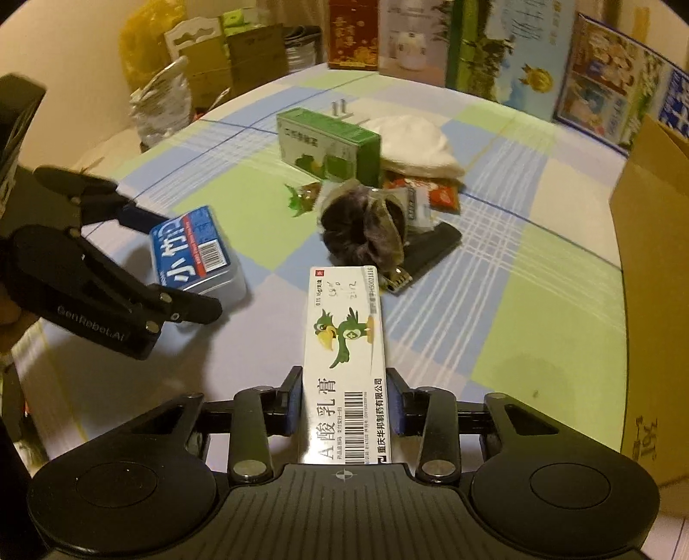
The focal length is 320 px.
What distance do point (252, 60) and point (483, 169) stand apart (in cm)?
112.4

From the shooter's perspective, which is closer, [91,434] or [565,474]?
[565,474]

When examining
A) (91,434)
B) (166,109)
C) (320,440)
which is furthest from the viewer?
(166,109)

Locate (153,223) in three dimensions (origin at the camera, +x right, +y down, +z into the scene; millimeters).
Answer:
(-143, -56, 210)

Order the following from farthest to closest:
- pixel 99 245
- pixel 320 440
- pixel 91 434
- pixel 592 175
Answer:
pixel 592 175 > pixel 99 245 > pixel 91 434 > pixel 320 440

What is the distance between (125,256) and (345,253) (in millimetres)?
196

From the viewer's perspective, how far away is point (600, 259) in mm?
222

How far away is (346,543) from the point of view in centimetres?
4.0

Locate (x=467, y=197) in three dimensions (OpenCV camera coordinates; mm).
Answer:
(113, -91, 270)

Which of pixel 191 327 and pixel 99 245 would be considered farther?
pixel 99 245

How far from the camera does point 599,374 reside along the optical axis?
16.0 centimetres

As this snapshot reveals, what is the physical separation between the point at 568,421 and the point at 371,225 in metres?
0.166

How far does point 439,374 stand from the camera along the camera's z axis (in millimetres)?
170

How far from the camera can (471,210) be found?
25.9 centimetres

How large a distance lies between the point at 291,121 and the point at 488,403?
283 mm

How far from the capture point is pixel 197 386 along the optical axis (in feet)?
0.552

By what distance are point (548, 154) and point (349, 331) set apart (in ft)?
1.275

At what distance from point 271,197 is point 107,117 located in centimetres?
158.4

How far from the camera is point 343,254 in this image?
0.207m

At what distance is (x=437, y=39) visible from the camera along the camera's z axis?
40.3cm

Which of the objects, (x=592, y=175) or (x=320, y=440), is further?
(x=592, y=175)

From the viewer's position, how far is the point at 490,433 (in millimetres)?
74

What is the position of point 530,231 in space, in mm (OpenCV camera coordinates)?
(163, -58, 243)
